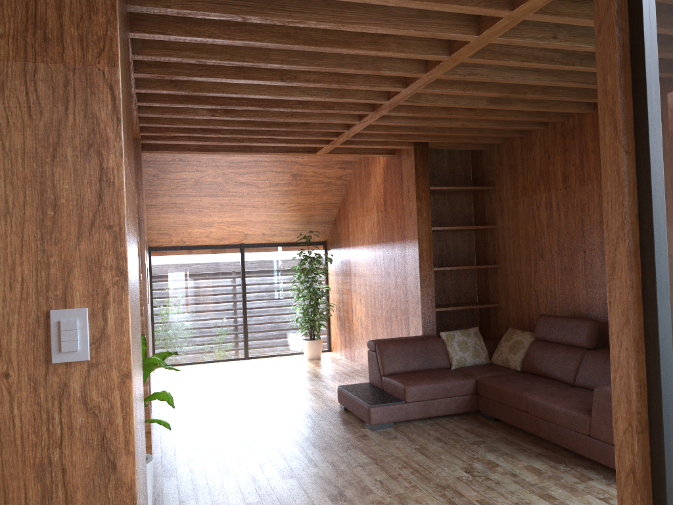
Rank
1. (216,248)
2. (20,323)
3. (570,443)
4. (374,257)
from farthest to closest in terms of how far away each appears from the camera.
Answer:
(216,248)
(374,257)
(570,443)
(20,323)

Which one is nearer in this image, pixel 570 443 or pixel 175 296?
pixel 570 443

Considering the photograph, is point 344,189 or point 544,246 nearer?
point 544,246

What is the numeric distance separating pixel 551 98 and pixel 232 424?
3.39 m

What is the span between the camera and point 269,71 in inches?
130

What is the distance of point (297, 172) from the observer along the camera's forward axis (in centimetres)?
681

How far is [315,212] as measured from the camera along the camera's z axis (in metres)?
7.56

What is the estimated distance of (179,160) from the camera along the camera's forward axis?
6.24 metres

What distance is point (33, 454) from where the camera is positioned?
1358 mm

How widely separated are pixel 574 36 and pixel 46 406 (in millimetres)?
2837

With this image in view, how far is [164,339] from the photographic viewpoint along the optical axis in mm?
7531

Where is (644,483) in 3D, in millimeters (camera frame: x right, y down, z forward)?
(998, 761, 1949)

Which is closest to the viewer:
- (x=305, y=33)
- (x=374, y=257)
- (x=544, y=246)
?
(x=305, y=33)

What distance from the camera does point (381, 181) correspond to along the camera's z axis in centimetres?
617

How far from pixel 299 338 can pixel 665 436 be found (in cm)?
643

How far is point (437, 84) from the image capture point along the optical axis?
3.63 meters

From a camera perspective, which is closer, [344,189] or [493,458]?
[493,458]

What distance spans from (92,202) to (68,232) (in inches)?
3.6

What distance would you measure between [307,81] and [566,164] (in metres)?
2.38

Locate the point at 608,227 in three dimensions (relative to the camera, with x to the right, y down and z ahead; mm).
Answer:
(911, -100, 2025)

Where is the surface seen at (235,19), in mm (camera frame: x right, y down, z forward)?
(-465, -995, 2453)

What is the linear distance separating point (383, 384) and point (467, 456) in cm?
124

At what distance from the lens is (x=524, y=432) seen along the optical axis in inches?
161
